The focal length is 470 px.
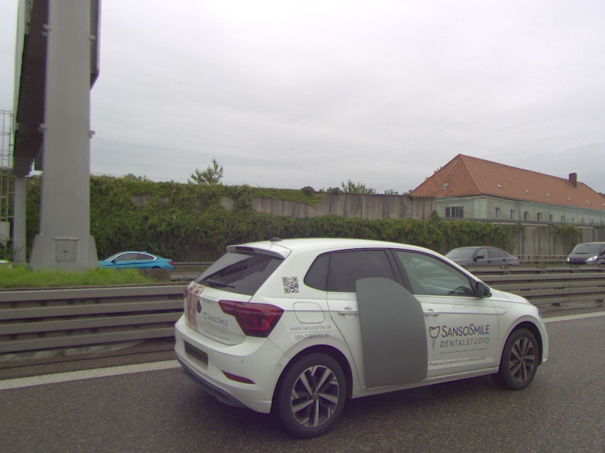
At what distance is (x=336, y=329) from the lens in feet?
11.7

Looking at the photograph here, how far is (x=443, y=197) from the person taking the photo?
52282 mm

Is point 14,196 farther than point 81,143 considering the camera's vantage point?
Yes

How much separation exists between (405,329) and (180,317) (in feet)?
6.56

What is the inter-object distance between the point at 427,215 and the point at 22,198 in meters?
32.2

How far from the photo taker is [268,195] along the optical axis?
38.3 metres

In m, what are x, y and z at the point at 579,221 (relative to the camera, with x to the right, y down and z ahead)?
(30.63, -0.43, 53.71)

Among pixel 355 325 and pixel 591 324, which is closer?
pixel 355 325

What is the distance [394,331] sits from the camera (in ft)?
12.8

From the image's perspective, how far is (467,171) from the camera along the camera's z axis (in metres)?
52.7

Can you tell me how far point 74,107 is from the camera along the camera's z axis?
7.43 metres

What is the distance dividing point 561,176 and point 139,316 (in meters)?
81.7

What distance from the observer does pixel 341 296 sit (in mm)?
3733

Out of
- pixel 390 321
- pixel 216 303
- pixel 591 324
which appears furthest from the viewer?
pixel 591 324

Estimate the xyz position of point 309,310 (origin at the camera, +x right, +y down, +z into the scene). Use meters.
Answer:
(0.05, 0.61, 3.50)

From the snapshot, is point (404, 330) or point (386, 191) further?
point (386, 191)

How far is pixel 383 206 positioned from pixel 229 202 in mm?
13727

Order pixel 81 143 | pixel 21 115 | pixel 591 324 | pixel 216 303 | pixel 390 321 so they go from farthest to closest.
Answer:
pixel 21 115
pixel 591 324
pixel 81 143
pixel 390 321
pixel 216 303

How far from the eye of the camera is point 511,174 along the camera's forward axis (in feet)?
198

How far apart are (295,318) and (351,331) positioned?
51cm

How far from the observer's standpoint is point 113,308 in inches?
108

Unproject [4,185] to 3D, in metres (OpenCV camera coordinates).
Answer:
(-20.09, -2.64, 30.66)

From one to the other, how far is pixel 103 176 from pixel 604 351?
3332cm
